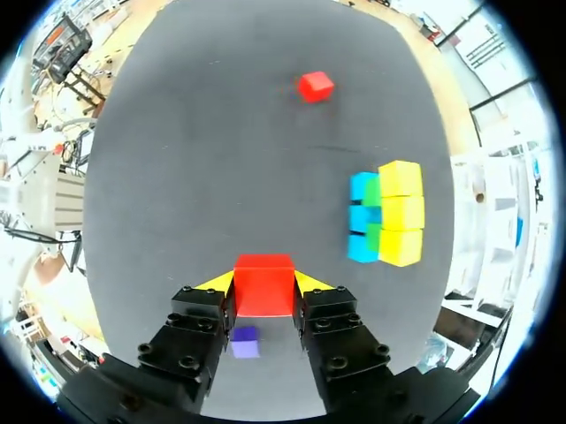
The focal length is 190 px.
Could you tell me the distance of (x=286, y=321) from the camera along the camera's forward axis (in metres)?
0.20

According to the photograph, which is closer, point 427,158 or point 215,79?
point 215,79

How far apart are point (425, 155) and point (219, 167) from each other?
13.08 inches

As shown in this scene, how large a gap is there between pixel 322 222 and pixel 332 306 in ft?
0.49

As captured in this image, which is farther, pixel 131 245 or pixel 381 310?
pixel 381 310

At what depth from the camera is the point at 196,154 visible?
0.20m

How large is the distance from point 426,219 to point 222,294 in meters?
0.32

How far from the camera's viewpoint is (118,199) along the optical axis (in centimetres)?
18.9

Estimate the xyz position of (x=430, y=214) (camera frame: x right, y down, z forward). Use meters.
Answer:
(0.269, 0.015, 0.230)

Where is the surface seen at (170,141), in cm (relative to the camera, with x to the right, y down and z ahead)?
(-12.4, -7.9, 19.8)

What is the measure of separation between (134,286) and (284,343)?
0.705 feet

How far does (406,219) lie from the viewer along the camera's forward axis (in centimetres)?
12.7

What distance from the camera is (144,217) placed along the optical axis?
0.629 feet

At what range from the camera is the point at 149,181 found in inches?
7.64

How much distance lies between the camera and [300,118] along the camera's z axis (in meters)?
0.21

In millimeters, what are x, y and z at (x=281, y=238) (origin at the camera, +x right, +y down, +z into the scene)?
(12, 36, 206)

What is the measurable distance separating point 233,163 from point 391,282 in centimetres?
27.3

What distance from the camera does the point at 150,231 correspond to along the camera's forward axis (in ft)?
0.63

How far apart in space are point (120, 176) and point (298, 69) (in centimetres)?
29.1

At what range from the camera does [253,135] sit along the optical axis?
20.8 centimetres
